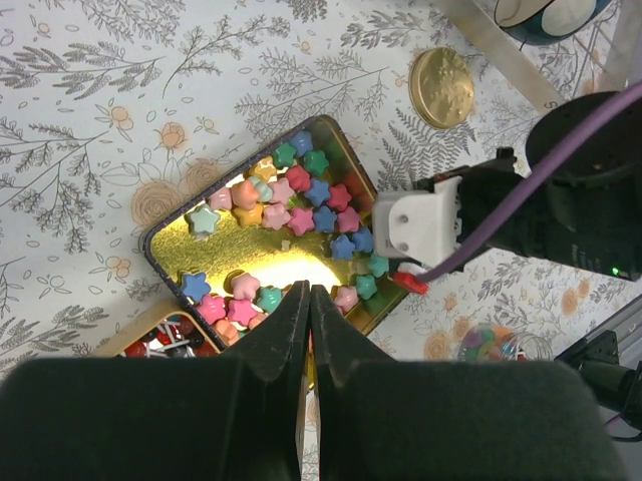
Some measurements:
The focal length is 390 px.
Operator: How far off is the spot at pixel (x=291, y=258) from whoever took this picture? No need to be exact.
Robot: 14 inches
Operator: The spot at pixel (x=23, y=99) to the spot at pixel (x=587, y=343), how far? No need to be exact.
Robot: 29 inches
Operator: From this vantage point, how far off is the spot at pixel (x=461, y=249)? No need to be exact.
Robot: 8 inches
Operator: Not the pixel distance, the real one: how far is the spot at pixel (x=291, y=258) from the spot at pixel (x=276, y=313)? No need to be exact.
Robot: 9 inches
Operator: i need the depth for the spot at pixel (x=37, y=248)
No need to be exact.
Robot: 10 inches
